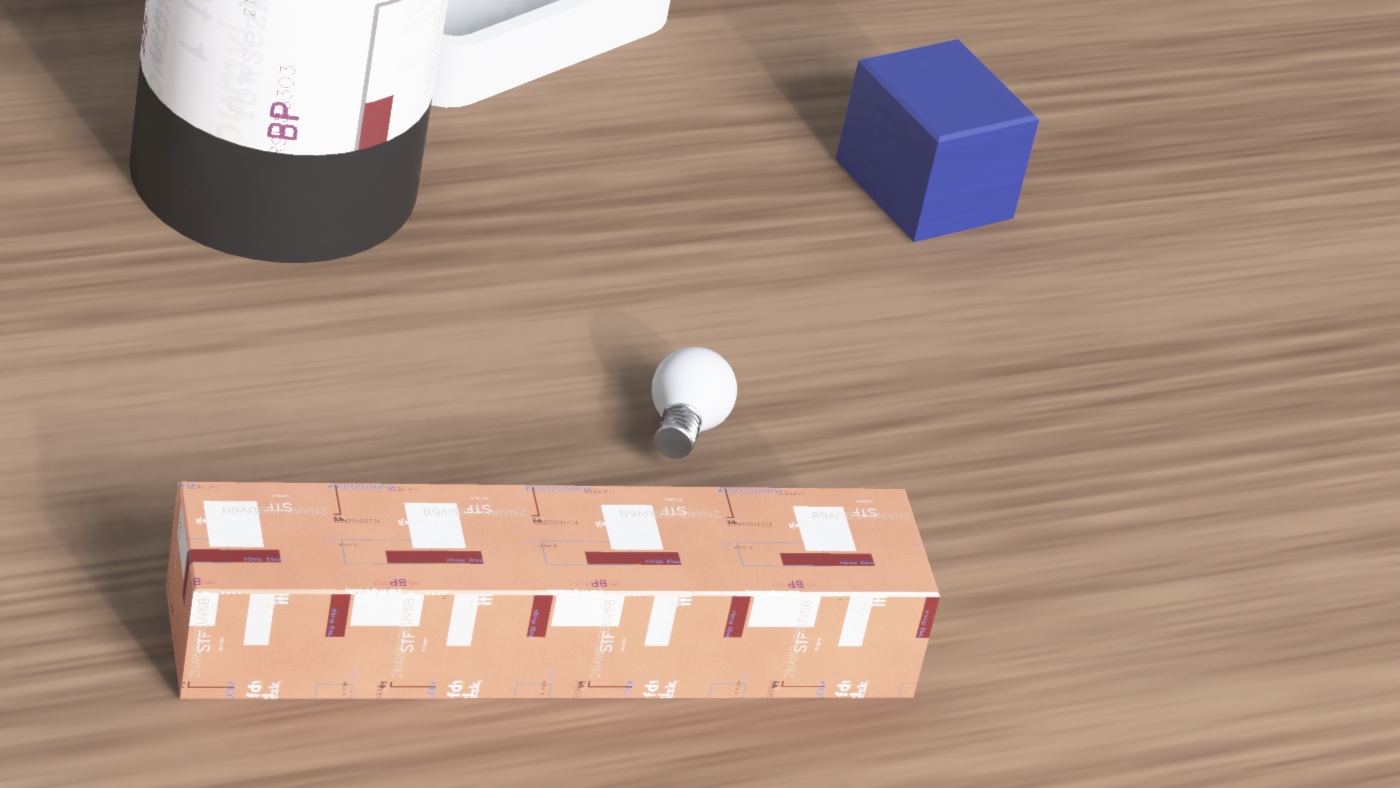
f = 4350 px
- Depth to the box located at column 545, row 592, please. I need it in feet. Digits only.
= 3.7
- Tell me the distance from the camera to the block located at column 936, row 139. I need it in feet. Digits only.
= 4.4
- The block located at column 936, row 139 from the bulb located at column 690, row 398, distance in feet? Digits only.
= 0.5
